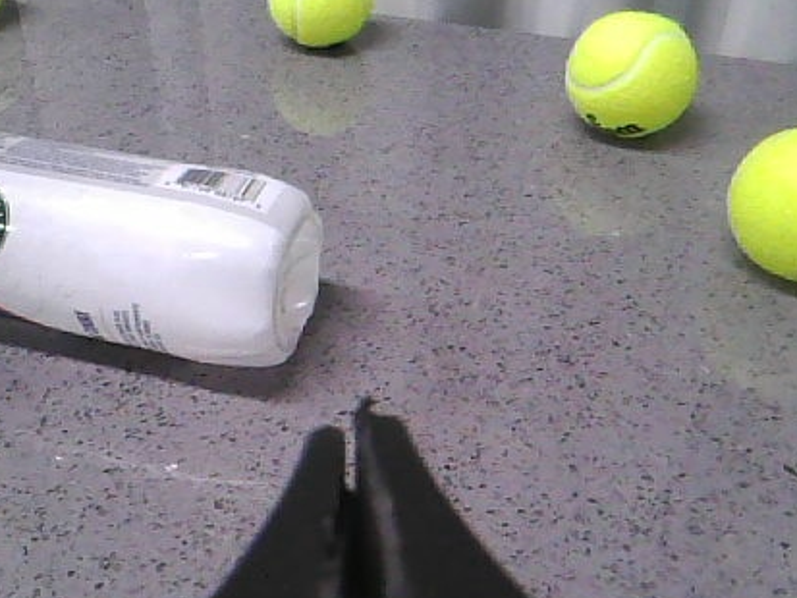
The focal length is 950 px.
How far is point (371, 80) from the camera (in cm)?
58.9
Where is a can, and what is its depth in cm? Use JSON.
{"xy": [188, 261], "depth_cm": 33.2}
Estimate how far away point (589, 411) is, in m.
0.351
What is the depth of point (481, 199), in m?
0.473
